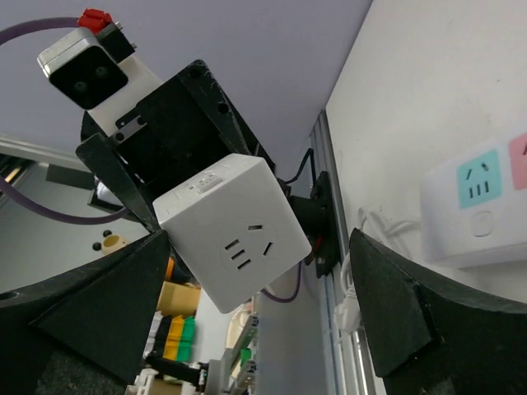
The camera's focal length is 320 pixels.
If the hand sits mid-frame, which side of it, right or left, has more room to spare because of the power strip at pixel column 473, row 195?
Left.
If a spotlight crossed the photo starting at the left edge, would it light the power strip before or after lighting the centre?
After.
